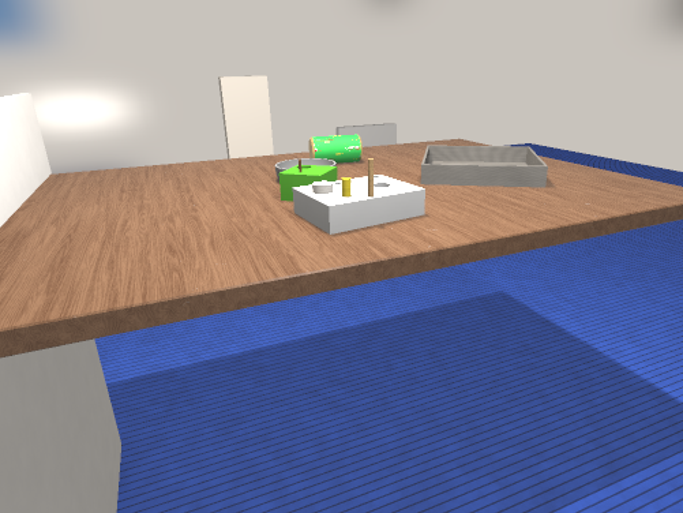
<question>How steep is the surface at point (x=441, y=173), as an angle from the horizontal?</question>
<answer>roughly 90 deg</answer>
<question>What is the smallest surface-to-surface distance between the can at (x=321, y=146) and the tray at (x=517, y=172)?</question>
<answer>roughly 6.1 inches</answer>
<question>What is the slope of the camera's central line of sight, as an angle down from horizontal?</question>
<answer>roughly 22 deg</answer>
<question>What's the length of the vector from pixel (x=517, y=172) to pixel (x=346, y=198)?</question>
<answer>roughly 15.2 inches</answer>
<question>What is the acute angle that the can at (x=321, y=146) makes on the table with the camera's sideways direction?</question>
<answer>roughly 12 deg</answer>
